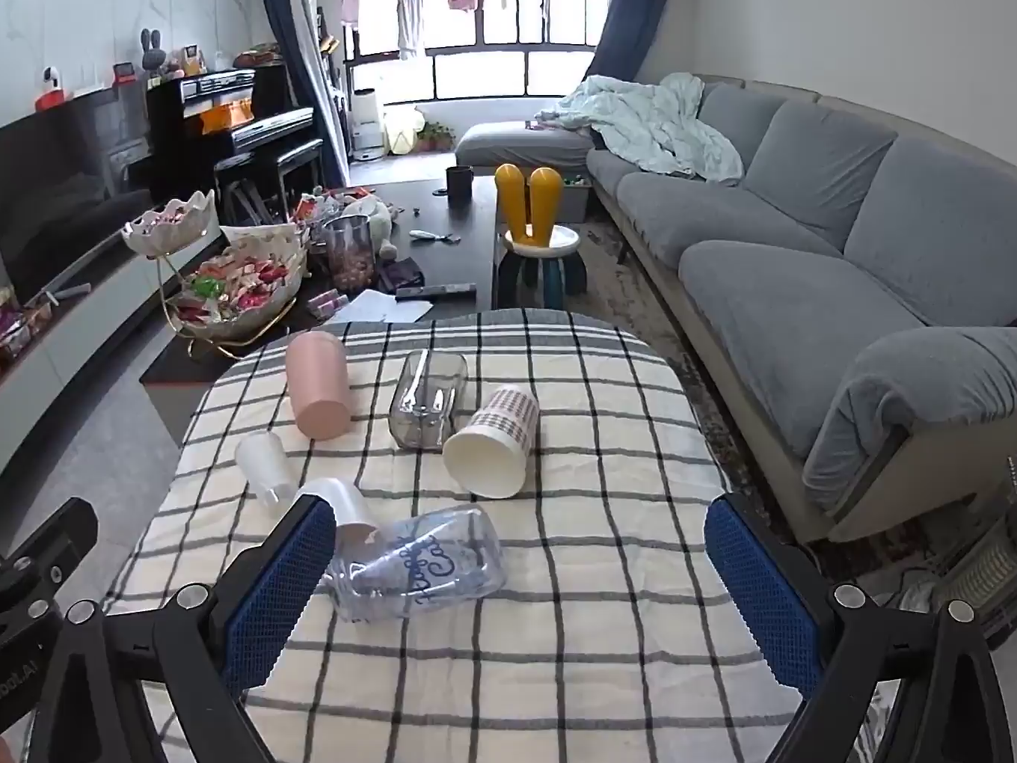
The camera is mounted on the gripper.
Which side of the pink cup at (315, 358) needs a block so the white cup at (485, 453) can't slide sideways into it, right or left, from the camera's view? Right
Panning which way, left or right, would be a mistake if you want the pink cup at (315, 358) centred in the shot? Right
